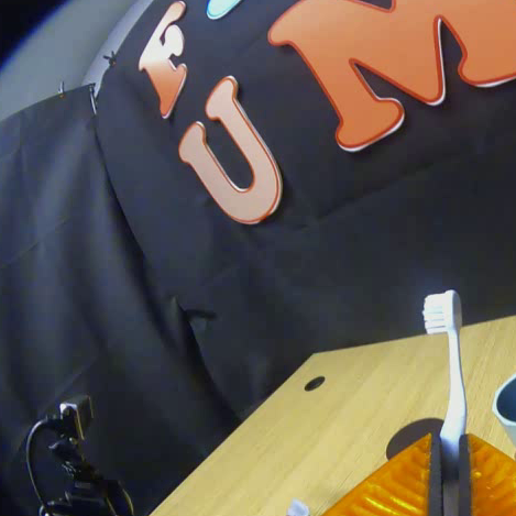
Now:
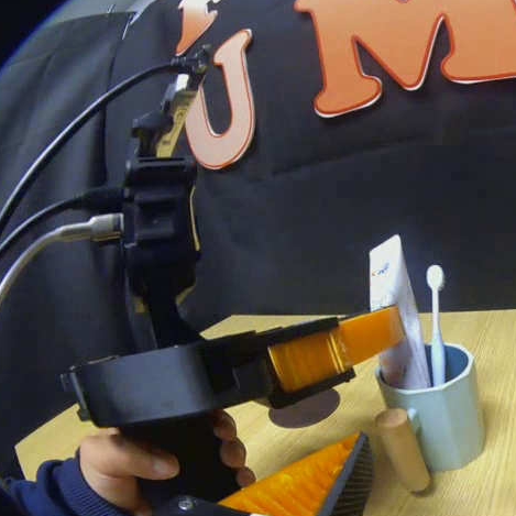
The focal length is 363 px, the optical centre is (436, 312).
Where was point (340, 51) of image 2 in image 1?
[342, 78]
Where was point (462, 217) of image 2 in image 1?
out of view
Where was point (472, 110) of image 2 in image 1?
[507, 112]
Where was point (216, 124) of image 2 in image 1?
[238, 180]
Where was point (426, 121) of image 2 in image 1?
[461, 133]
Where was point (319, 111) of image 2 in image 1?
[344, 146]
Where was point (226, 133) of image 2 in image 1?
[252, 186]
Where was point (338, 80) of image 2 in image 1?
[352, 110]
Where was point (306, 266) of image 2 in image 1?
[381, 297]
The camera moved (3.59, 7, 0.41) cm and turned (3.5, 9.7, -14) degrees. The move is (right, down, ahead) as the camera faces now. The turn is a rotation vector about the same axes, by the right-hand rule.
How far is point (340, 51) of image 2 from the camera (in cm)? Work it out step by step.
In image 1: (342, 78)
Lens distortion: too large to triangulate
Depth ≈ 43.1 cm
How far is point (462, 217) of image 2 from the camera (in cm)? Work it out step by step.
In image 1: out of view, so can't triangulate
Depth ≈ 53.3 cm
